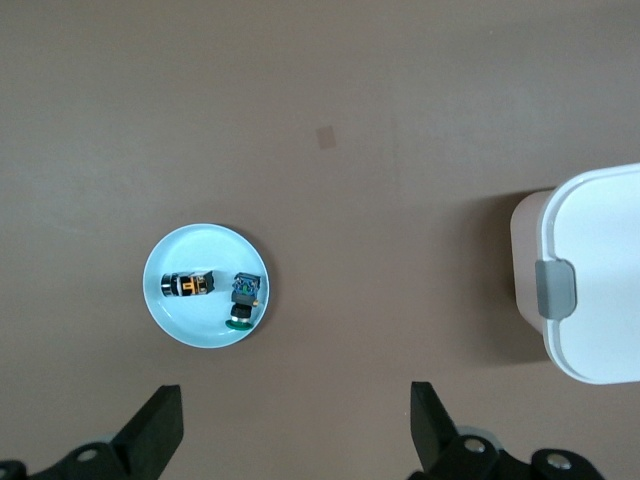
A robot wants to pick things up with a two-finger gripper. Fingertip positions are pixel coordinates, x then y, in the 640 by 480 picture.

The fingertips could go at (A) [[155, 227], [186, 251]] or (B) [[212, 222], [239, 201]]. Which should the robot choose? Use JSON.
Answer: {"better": "A", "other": "finger_hits_object"}

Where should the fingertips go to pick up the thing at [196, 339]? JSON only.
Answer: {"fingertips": [[230, 279], [253, 334]]}

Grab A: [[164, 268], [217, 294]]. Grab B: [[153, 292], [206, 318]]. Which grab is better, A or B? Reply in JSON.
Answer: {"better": "A", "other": "slips"}

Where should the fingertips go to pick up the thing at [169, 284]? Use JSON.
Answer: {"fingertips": [[188, 264], [192, 298]]}

